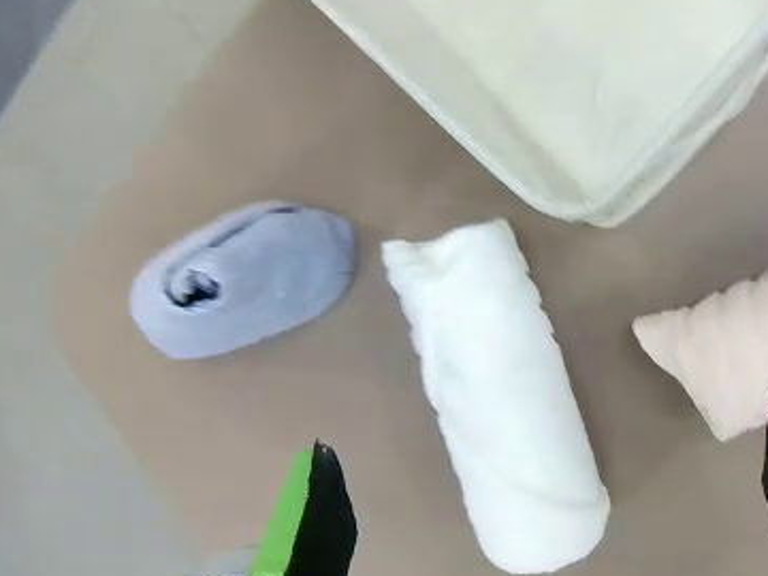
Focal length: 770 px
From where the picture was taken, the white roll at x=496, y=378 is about 0.43 m away.
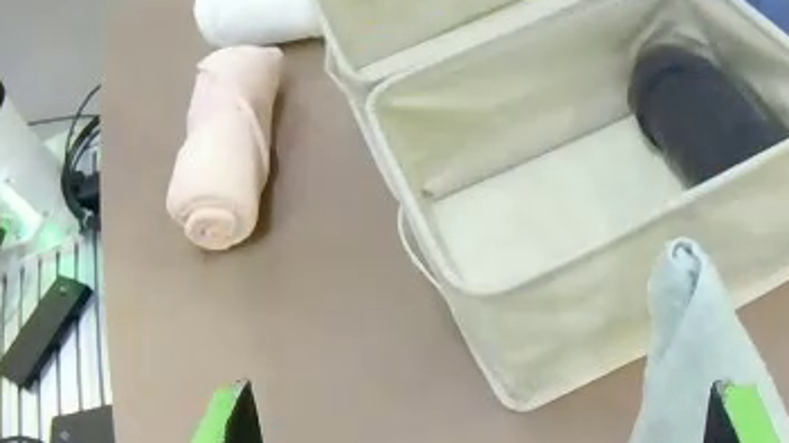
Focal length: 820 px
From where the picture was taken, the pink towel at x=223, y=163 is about 0.68 m away.
